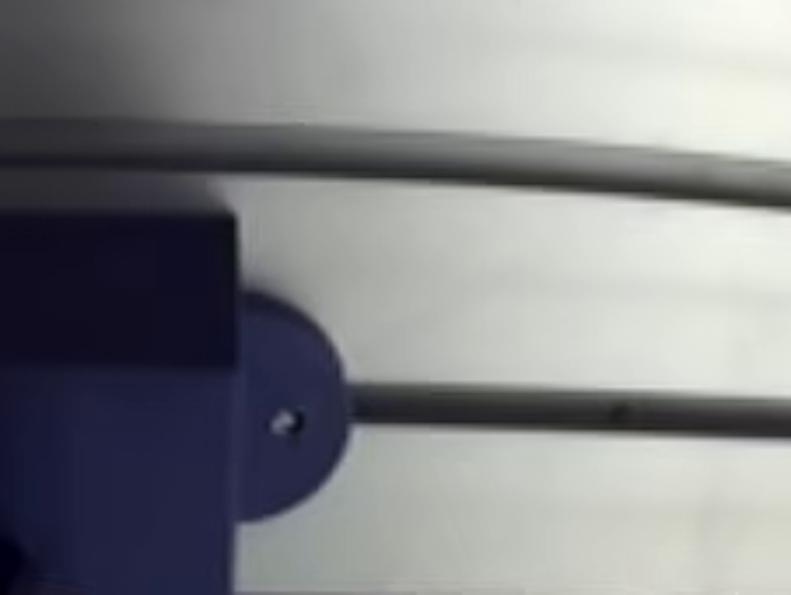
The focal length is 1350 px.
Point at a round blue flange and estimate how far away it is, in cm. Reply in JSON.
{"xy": [292, 400], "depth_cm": 25.1}
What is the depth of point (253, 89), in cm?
23.1
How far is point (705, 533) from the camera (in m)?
0.28
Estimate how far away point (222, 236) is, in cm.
23.1
